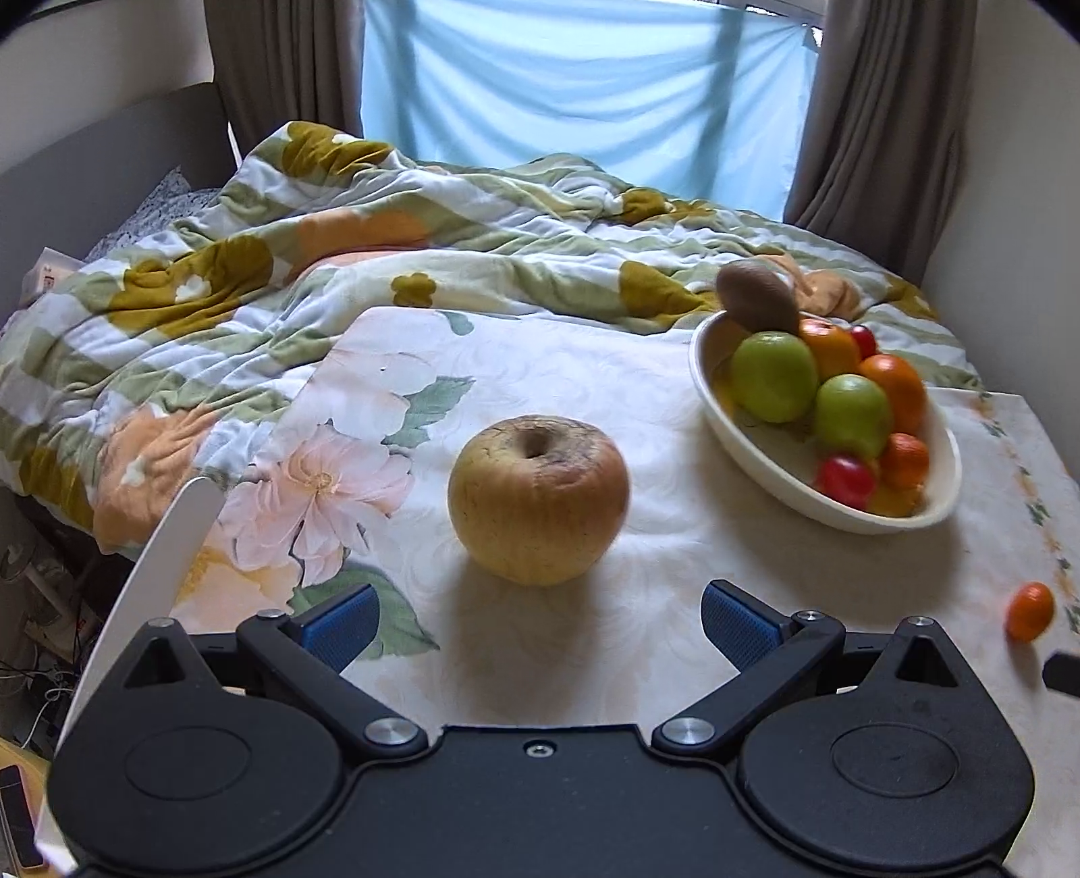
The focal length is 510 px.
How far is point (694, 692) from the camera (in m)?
0.184
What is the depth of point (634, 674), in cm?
18.9
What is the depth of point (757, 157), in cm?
118.3
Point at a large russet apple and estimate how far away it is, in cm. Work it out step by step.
Position in the image: (538, 495)
Edges: (447, 491), (626, 509)
Span in the image = √((626 − 447)² + (509 − 491)²) = 180 px
Actual span ≈ 6.8 cm
Depth = focal length × actual span ÷ span in the image = 510 × 6.8 ÷ 180 = 19.3 cm
